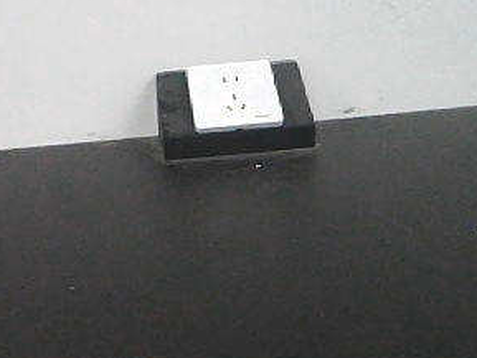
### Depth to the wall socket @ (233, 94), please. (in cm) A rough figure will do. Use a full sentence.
The camera sees the wall socket @ (233, 94) at a depth of 80 cm.

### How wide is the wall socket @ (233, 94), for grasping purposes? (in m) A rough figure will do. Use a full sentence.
The span of the wall socket @ (233, 94) from edge to edge is 0.08 m.

